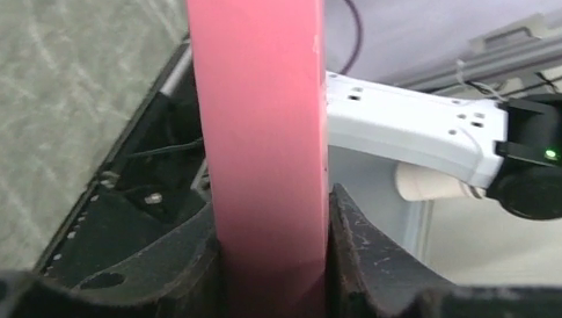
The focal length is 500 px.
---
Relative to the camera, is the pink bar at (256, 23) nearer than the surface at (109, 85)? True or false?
true
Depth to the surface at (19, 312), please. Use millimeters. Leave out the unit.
37
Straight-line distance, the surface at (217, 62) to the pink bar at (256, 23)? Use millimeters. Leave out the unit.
9
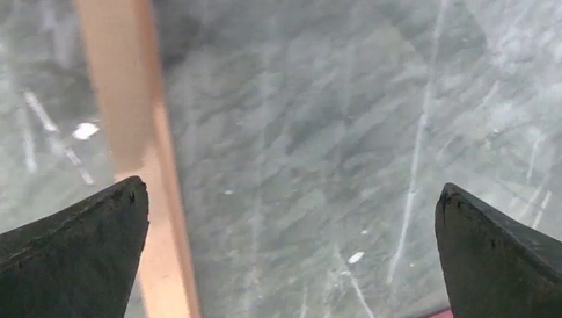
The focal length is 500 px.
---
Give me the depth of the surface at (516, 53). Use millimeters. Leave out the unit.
222
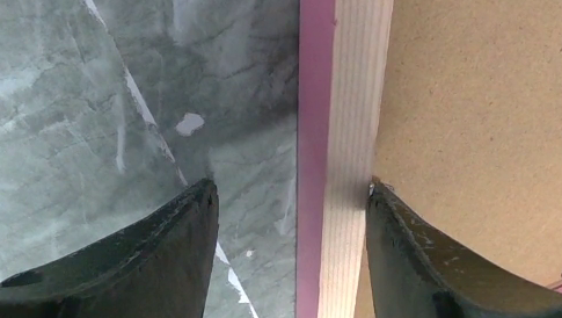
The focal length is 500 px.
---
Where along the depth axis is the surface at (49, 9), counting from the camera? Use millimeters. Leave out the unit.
108
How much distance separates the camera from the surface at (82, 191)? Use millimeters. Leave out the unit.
138
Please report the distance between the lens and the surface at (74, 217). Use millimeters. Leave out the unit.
143
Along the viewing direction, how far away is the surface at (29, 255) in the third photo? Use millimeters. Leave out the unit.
145
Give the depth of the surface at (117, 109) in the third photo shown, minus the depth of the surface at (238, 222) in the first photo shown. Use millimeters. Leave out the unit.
36
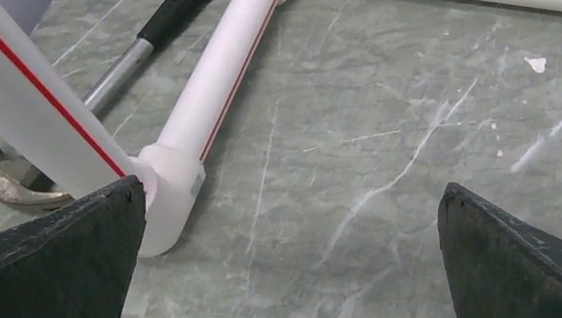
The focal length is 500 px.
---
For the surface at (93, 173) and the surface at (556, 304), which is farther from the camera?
surface at (93, 173)
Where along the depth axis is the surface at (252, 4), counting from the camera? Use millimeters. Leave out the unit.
285
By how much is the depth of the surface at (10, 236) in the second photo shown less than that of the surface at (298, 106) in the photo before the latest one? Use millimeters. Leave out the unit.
46
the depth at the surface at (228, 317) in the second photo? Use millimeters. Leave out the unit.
245
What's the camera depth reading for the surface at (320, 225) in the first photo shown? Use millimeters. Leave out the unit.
91
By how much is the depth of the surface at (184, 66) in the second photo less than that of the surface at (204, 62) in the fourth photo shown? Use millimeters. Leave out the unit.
90
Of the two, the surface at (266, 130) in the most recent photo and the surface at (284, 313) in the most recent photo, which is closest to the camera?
surface at (284, 313) in the most recent photo
